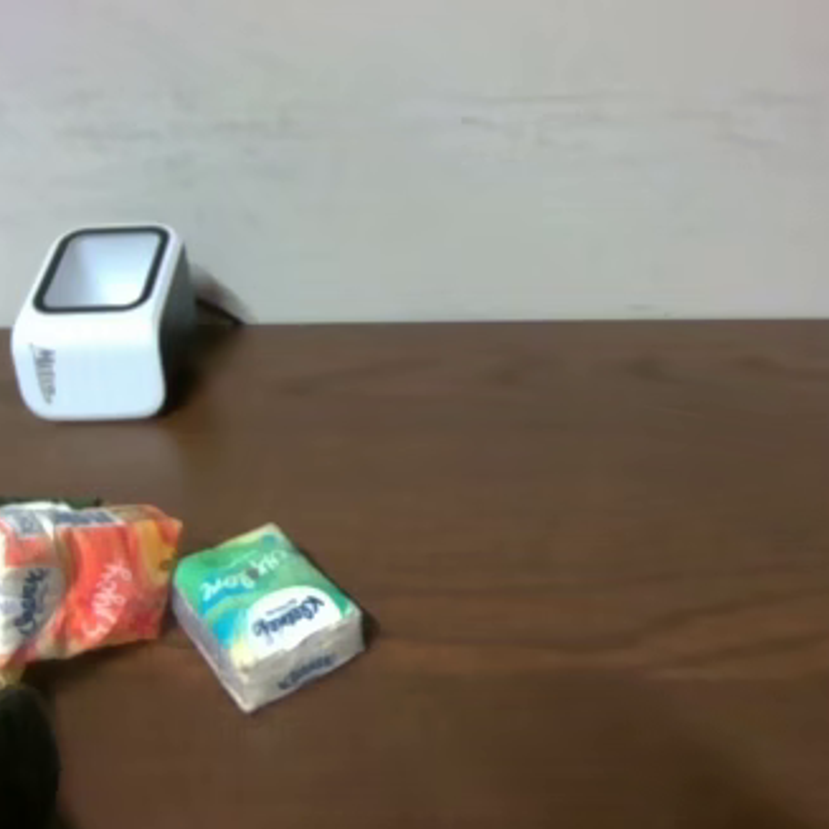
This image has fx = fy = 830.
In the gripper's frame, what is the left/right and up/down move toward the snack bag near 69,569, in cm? left by 14.6, down by 9.7
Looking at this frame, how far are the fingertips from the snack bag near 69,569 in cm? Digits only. 25.8
